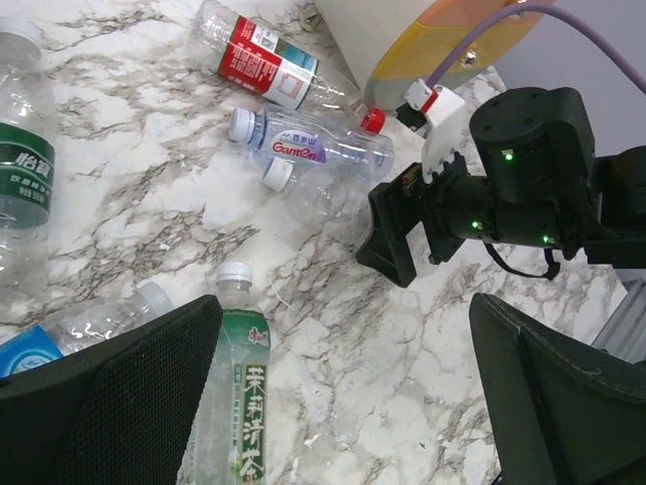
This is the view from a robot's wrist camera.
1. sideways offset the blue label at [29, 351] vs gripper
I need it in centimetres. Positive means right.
-20.5
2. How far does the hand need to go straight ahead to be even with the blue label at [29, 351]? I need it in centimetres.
4.6
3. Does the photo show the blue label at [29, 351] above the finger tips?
no
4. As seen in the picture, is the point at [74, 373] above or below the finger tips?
below
